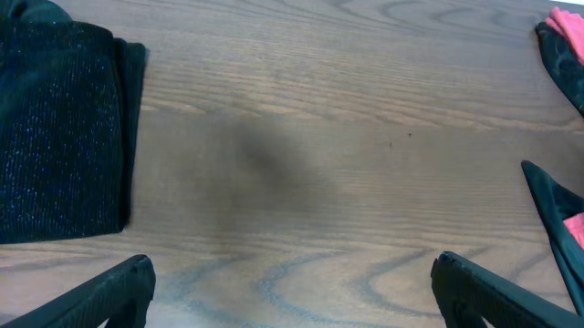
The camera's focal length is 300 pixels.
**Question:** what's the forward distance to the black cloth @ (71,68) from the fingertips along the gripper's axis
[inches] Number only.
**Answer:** 9.7

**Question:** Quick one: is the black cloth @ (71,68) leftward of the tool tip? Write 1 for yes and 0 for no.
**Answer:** 1

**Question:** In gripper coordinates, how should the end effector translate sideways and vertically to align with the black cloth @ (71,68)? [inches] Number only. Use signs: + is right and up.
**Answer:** -9.1, 1.1

